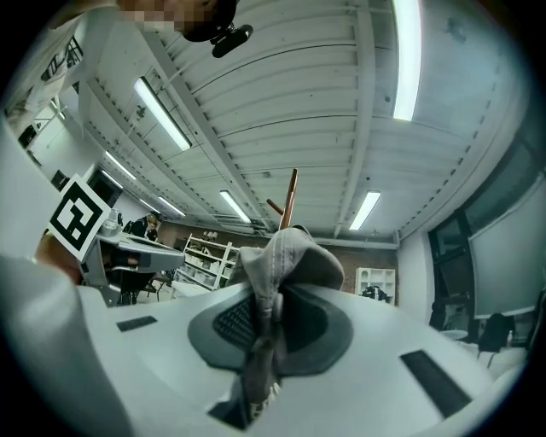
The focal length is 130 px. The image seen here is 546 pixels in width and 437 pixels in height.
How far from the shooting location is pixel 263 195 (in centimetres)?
255.2

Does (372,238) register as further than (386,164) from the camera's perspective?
Yes

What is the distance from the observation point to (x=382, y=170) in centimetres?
135.9

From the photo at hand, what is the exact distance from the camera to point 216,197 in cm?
301.8

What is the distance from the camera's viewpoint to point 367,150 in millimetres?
1230

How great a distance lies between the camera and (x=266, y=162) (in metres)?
1.792

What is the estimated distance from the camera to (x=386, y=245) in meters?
2.406

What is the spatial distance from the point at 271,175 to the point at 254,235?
89.49 inches

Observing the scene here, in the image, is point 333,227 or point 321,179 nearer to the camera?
point 321,179

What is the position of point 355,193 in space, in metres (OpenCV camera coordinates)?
(1.294, -0.400, 1.881)

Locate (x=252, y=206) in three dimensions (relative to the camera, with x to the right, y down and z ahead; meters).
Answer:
(-0.498, -0.229, 2.660)

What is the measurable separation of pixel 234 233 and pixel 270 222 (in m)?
1.450

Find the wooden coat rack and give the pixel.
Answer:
[292, 192]

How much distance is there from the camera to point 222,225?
4039 mm

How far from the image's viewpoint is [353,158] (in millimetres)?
1300

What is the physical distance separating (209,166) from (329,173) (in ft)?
6.653

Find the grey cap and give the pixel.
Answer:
(288, 255)

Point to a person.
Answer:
[153, 226]

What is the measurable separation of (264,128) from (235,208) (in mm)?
1620

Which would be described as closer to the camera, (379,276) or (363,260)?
(379,276)
